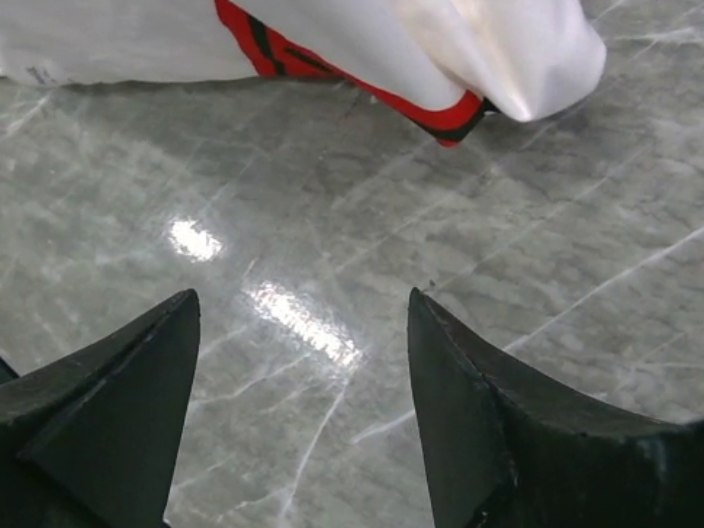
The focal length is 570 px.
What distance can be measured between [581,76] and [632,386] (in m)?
0.14

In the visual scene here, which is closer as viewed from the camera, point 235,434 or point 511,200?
point 511,200

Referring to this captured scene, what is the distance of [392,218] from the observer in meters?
0.29

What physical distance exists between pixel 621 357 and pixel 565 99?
0.12 metres

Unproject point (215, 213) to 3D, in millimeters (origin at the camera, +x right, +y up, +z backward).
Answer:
(-76, 28, -315)

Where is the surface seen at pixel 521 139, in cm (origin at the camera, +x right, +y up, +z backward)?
(8.1, 5.9, -27.3)

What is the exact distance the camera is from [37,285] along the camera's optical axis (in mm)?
346

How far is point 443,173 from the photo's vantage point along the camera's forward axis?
28.2cm

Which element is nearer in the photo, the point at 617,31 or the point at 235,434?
the point at 617,31

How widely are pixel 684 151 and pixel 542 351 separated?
0.11 metres

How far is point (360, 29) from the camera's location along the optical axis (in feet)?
0.59

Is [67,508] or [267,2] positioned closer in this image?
[67,508]

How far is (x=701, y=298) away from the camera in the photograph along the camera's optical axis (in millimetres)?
252

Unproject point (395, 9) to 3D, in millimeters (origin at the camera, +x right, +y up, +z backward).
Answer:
(15, 87, -190)

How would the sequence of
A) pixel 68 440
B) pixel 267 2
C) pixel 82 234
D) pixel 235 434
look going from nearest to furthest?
pixel 68 440
pixel 267 2
pixel 235 434
pixel 82 234

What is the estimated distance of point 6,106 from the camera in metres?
0.36

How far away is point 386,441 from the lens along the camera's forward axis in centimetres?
28.5

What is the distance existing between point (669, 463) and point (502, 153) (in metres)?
0.25

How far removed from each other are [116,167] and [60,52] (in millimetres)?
74

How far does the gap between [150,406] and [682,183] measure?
9.59 inches

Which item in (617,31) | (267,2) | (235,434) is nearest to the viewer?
(267,2)

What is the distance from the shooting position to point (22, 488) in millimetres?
63

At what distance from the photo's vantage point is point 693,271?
0.830 ft
